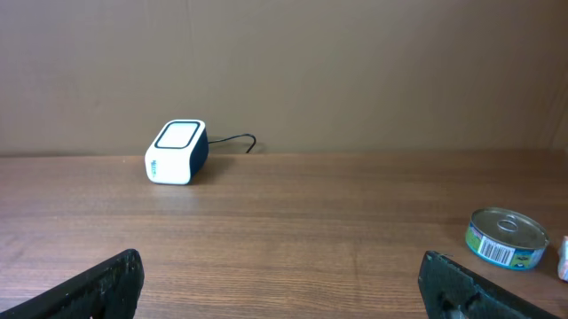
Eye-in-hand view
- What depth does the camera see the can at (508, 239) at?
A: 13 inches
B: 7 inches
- A
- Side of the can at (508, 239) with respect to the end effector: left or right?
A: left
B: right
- B
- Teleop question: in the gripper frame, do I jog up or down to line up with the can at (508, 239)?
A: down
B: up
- A
